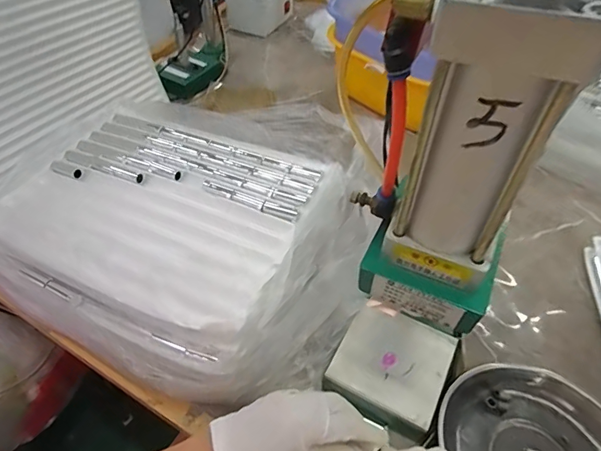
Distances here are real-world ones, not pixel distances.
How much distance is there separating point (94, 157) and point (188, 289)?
327 mm

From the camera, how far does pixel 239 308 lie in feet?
1.46

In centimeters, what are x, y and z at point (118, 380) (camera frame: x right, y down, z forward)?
(-23.1, 19.6, 51.1)

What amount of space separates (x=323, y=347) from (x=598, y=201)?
1.821 ft

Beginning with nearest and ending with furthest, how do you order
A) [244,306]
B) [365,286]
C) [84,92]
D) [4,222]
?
1. [365,286]
2. [244,306]
3. [4,222]
4. [84,92]

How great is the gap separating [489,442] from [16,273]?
62.4 centimetres

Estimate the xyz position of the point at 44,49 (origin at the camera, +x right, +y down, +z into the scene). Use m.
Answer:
(-0.434, -0.299, 0.674)

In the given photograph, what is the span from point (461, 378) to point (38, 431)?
3.151 ft

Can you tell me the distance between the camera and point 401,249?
0.32m

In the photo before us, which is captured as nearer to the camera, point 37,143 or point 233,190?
point 233,190

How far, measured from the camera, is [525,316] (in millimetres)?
622

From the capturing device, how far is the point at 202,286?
0.46 meters

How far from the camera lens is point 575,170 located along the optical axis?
0.78 metres

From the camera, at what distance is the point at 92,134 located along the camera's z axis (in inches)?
26.89

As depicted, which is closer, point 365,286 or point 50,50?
point 365,286

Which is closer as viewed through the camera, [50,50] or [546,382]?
[546,382]

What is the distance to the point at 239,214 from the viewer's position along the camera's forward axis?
1.853 ft

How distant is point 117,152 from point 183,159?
11.1cm

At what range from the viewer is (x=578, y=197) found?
2.500 ft

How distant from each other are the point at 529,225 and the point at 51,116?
0.84 m

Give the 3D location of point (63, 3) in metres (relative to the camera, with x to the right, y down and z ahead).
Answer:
(-0.398, -0.371, 0.668)

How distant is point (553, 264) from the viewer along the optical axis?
67.2 centimetres

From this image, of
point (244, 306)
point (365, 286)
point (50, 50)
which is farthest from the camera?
point (50, 50)
